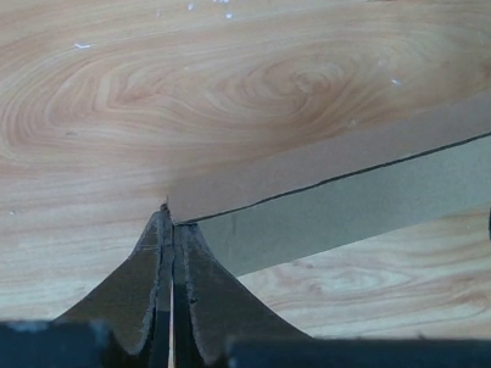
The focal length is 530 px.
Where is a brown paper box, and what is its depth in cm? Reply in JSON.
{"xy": [402, 173], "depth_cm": 13.5}
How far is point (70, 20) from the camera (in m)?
0.240
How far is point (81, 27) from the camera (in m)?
0.240
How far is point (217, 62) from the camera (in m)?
0.239
